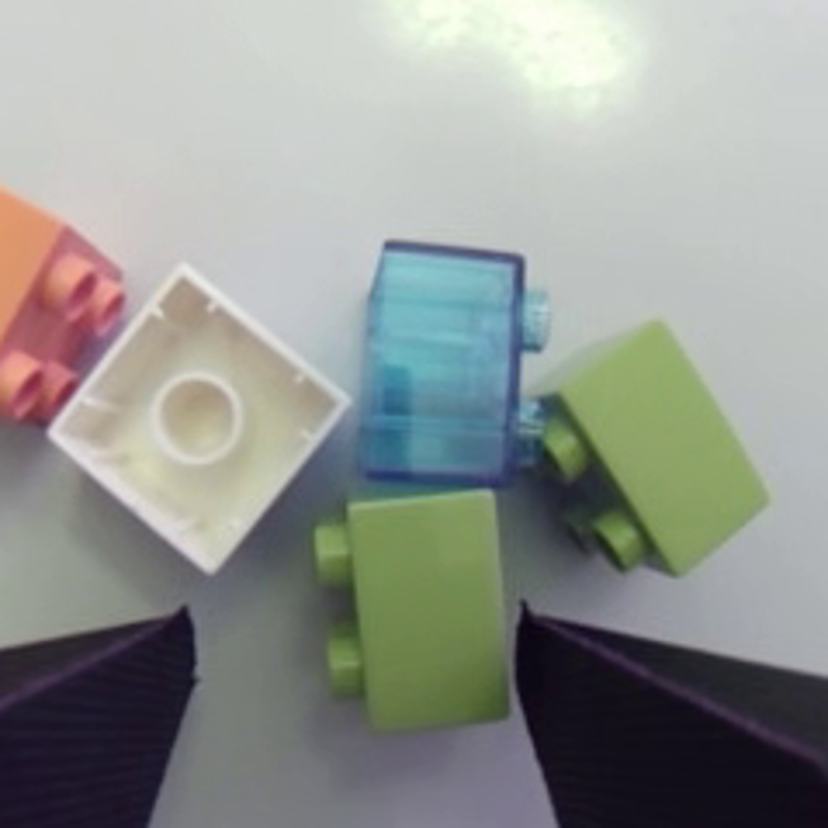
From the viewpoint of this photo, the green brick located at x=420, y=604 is 99 mm away.
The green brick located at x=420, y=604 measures 20 mm across.
